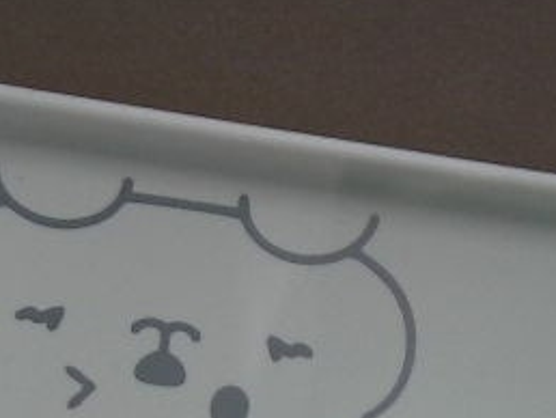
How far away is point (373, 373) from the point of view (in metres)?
0.206

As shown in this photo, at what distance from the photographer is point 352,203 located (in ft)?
0.663

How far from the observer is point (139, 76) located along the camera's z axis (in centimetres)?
19.7

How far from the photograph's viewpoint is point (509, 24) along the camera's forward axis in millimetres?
202

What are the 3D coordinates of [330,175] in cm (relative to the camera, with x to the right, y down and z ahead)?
(1.0, -0.6, 20.0)

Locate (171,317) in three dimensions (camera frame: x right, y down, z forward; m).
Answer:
(-0.022, 0.022, 0.202)

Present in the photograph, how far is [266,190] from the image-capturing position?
0.200 m

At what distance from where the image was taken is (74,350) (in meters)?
0.201

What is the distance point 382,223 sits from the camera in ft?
0.666

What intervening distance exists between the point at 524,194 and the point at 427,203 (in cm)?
1.9

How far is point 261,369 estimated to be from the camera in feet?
0.670

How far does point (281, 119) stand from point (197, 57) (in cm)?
2.0

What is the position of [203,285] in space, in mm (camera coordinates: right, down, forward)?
(-15, 16, 201)

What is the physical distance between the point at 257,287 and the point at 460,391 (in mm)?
48

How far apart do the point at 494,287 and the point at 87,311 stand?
3.29 inches

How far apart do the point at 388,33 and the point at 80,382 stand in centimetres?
9.3

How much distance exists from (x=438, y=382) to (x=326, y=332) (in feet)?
0.086

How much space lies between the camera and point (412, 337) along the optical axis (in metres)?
0.206
